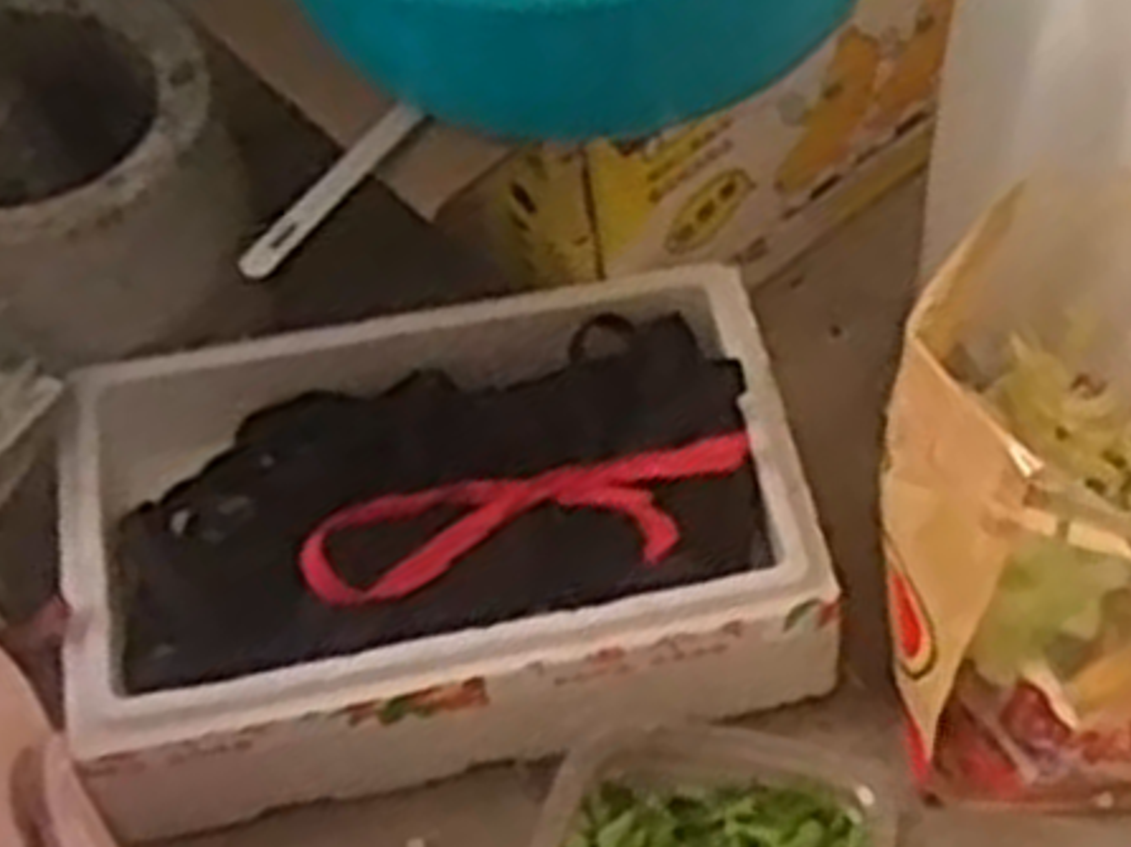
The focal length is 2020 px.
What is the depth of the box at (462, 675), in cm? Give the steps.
Edges: (59, 651), (810, 491)
True size ≈ 33.7 cm
Size in the image = √((810 − 59)² + (651 − 491)²) = 768 px
Depth = focal length × true size / size in the image = 2020 × 33.7 / 768 = 88.6 cm
